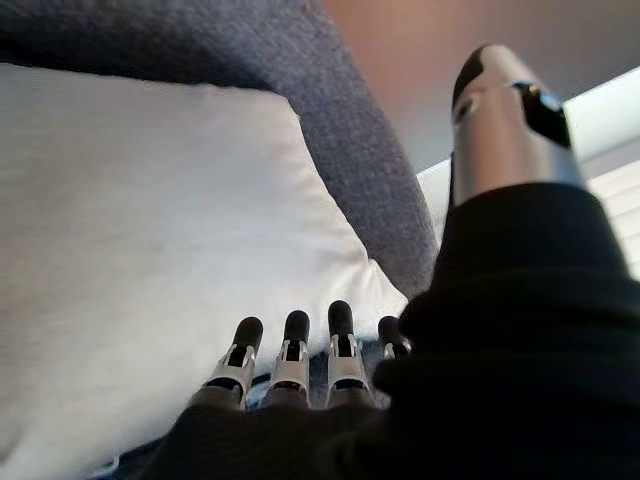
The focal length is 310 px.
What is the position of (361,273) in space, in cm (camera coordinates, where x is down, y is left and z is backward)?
(2.9, -4.3, -30.6)

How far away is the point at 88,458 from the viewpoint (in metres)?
0.217

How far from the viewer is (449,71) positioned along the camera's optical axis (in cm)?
68.6

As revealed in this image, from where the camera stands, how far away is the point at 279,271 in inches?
10.69

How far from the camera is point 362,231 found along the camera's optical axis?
0.491 meters

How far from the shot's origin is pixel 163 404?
0.775 ft

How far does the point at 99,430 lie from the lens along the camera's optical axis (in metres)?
0.215

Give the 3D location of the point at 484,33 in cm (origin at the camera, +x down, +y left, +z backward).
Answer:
(-46.0, -36.0, -66.5)

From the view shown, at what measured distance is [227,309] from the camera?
24.9 centimetres

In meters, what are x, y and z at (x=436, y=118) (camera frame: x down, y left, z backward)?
(-0.282, -0.263, -0.684)

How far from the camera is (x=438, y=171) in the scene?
0.674 m

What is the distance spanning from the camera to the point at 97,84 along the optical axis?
0.298 m
